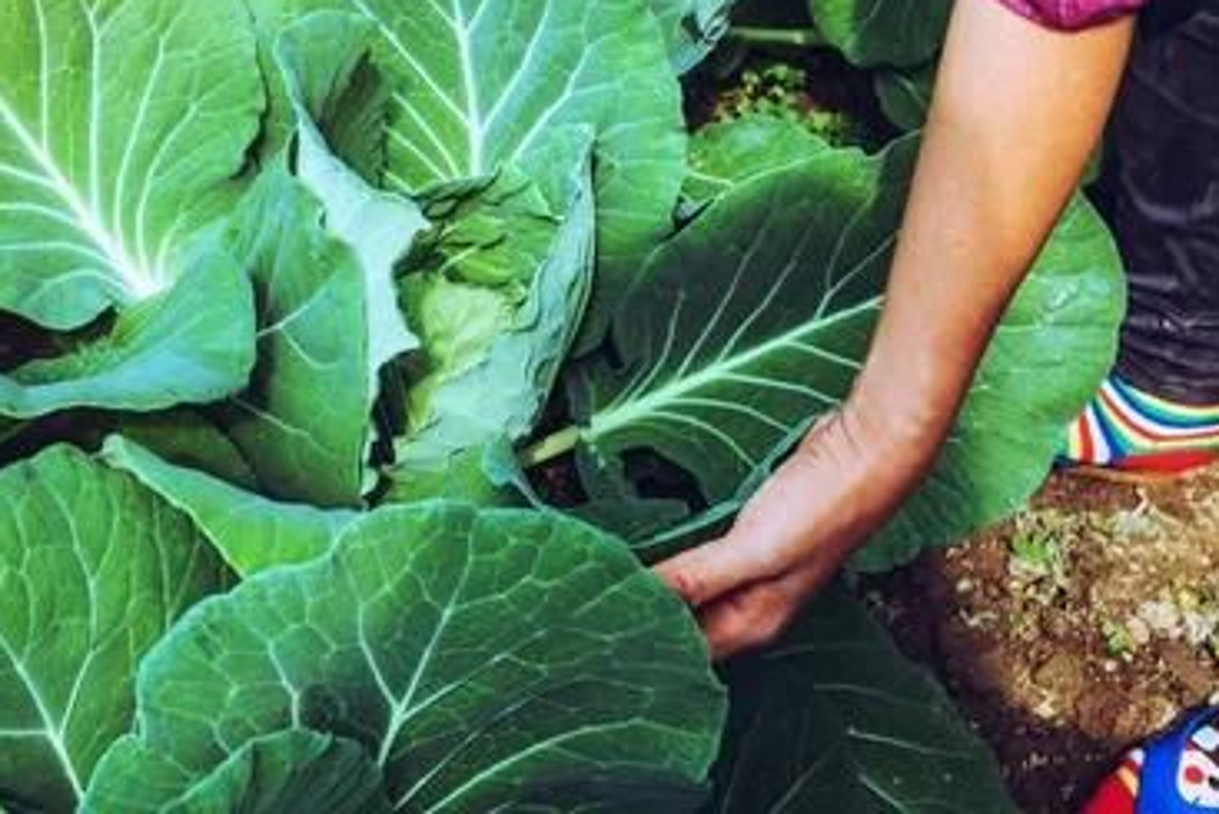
Q: Give me the range from the camera to the spot at (x=978, y=167).
A: Roughly 4.9 feet from the viewpoint.
Q: which one is more distant the spot at (x=729, y=320) or the large green leaf near (x=443, y=669)
A: The more distant is the spot at (x=729, y=320).
Q: How far back from the lens is the spot at (x=287, y=300)?
A: That's 5.8 feet.
Q: Judging from the image, how far is the large green leaf near (x=443, y=669) from the spot at (x=978, y=167)?
A: Straight line: 1.4 feet.
Q: distance from camera to the spot at (x=702, y=566)?
A: Somewhere near 5.5 feet.
Q: Find the real distance, not the image one, between the spot at (x=729, y=320) and the spot at (x=702, y=566).
A: About 1.0 feet, straight-line.
